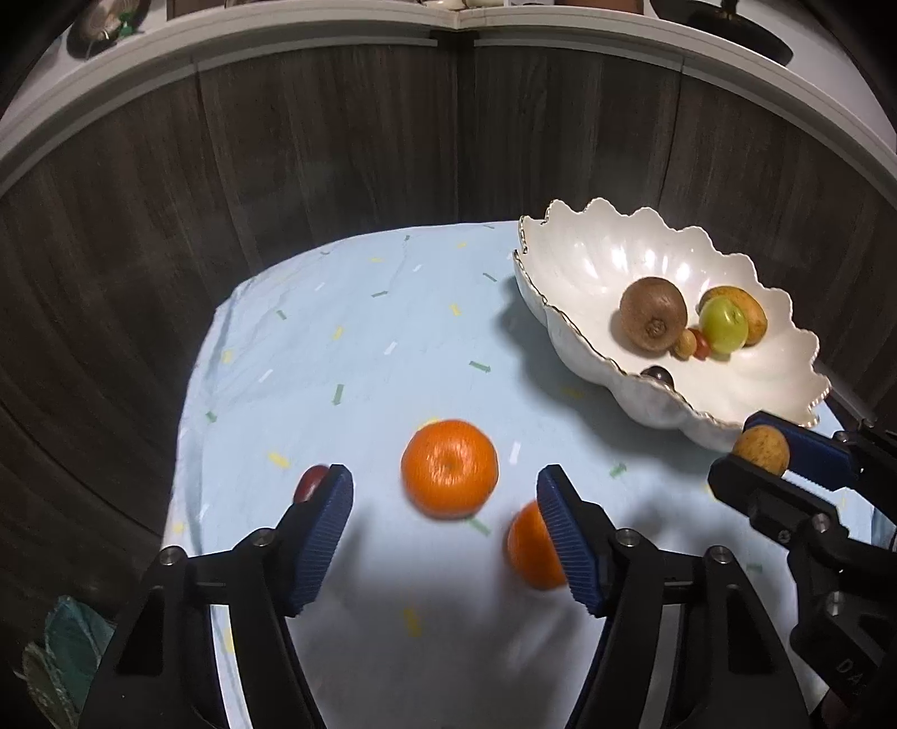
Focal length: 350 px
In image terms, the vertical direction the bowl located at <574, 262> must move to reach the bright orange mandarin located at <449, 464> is down.
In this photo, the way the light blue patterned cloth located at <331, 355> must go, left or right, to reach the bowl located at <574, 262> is right.
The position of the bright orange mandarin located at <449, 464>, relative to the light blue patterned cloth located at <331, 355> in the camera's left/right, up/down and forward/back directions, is 86 mm to the right, 56 mm down and 94 mm back.
